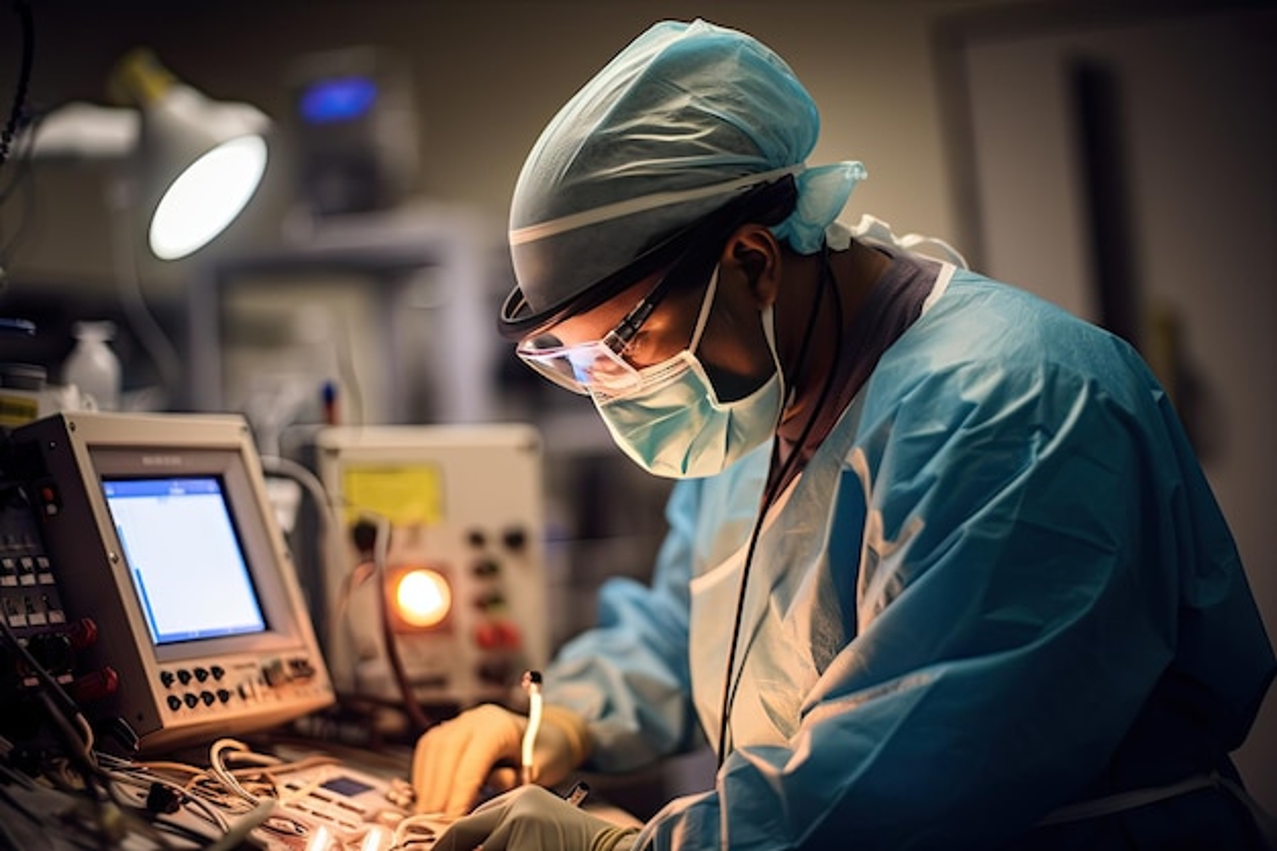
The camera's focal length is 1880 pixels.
[request] wondering how long the medical monitor at (176, 572) is
Round it.
[reply] roughly 0.3 meters
